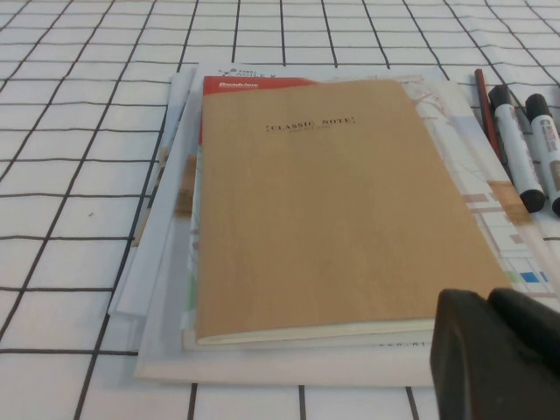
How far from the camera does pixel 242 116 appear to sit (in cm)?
35.1

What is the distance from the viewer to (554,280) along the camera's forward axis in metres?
0.279

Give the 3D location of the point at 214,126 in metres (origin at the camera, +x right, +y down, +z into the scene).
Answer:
(-0.039, -0.059, 0.344)

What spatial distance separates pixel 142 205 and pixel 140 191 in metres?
0.014

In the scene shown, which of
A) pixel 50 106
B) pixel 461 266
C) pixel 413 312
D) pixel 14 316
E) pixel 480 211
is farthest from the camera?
pixel 50 106

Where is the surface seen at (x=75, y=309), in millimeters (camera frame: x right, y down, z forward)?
(-101, 47, 272)

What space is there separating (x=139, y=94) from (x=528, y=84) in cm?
33.5

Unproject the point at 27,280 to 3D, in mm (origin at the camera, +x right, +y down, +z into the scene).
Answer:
(-133, 34, 287)

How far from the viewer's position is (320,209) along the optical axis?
0.278 metres

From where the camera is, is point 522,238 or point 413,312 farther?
point 522,238

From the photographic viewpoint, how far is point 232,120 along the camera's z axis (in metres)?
0.349

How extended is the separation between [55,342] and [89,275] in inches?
1.72

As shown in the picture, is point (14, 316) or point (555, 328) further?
point (14, 316)

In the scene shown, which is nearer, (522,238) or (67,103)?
(522,238)

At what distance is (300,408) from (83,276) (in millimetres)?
138

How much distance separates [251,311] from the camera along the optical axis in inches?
9.02

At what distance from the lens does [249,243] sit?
26.0 centimetres

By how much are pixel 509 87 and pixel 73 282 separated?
0.387 m

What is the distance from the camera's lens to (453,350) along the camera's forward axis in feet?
0.318

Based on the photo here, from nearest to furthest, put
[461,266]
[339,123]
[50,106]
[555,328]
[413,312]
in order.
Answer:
[555,328] → [413,312] → [461,266] → [339,123] → [50,106]

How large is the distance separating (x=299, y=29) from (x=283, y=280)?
1.276 feet

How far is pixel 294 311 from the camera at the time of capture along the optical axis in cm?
22.8

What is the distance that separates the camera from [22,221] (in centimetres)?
32.3
